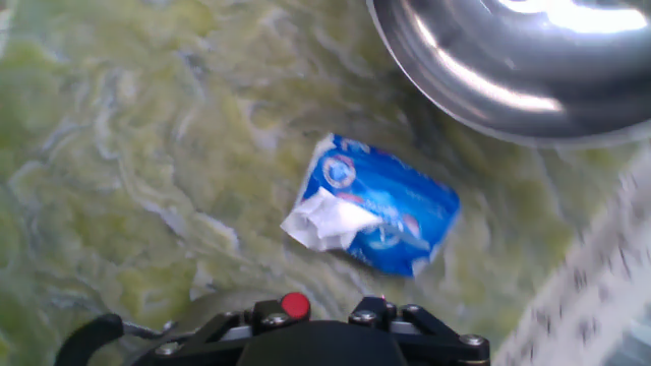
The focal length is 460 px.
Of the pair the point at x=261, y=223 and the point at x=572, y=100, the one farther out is the point at x=261, y=223.
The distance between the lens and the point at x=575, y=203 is 17.7 inches.
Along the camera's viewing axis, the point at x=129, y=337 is 21.3 inches out.
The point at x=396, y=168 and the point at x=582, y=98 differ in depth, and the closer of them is the point at x=582, y=98.
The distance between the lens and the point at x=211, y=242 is 19.8 inches.
